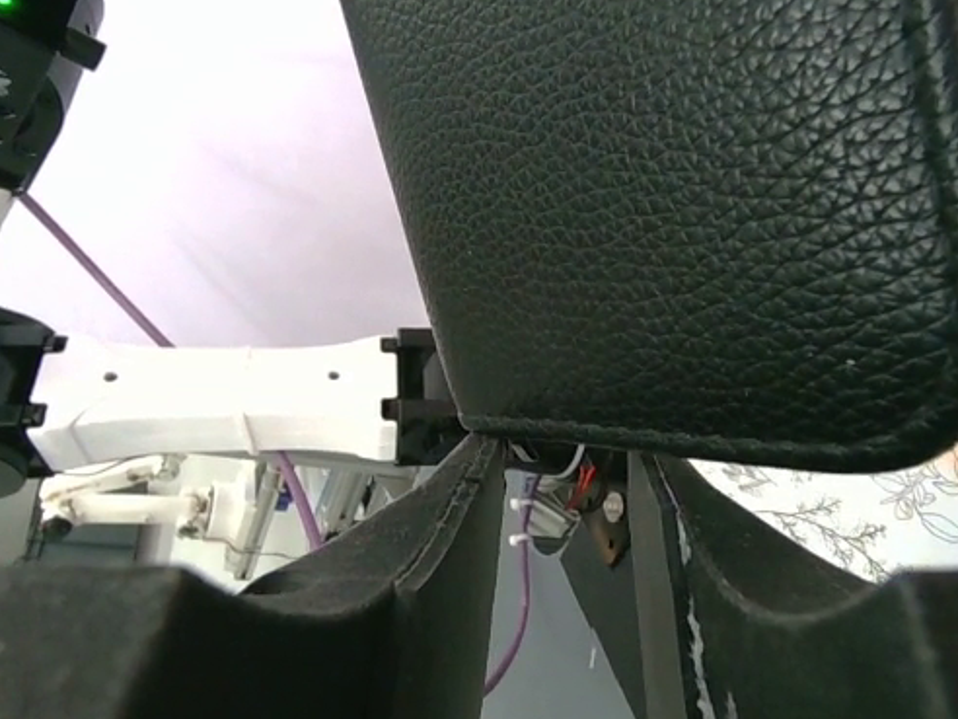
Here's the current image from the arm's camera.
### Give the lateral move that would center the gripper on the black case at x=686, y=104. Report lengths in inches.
Best guess: 0.5 in right.

